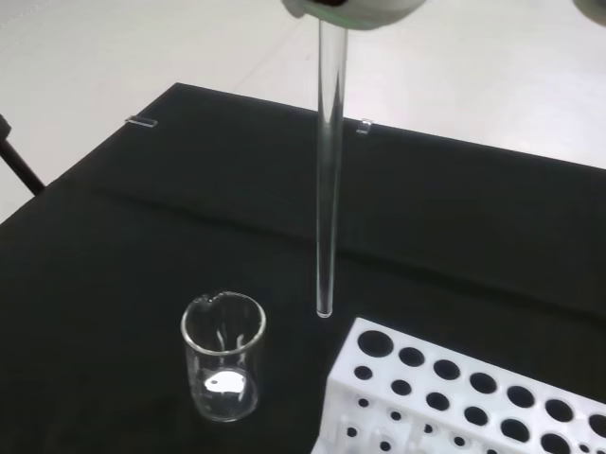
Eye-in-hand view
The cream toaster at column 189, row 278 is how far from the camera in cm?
I can't tell, because I don't see any cream toaster.

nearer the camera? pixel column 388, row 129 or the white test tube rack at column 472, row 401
the white test tube rack at column 472, row 401

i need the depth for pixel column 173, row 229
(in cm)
approx. 70.6 centimetres

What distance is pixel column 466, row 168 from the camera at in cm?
approx. 85.0 centimetres

